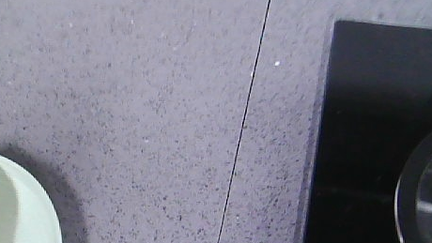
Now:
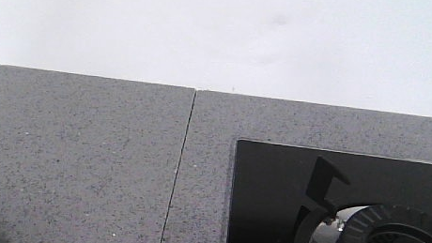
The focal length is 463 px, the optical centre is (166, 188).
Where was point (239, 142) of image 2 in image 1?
[337, 24]
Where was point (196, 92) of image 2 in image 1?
out of view
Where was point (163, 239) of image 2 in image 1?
[235, 173]
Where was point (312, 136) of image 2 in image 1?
out of view
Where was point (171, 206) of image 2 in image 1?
[245, 127]
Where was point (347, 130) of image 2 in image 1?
out of view
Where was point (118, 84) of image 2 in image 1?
out of view
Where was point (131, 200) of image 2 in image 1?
[197, 119]
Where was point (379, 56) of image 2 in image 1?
out of view
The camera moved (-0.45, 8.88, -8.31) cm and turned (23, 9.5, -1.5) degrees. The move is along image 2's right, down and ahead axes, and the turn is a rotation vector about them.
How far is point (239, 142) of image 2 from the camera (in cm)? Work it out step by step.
Same point in image 1: (337, 24)
Lens distortion: small
Without the rotation = (337, 24) rotated by (-23, -9.5, 1.5) degrees = (248, 223)
Shift in y = 223 - 142 = 81 px
Pixels from centre = 223 - 188 = 35 px
Depth = (focal length * move down - pixels from centre * move ahead) / shift = (463 * 8.88 - 35 * (-8.31)) / 81 = (4111.44 - (-290.85)) / 81 = 4402.29 / 81 = 54.3 cm
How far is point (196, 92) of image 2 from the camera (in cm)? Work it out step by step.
Same point in image 1: out of view, so can't triangulate
Estimated depth: about 62.3 cm
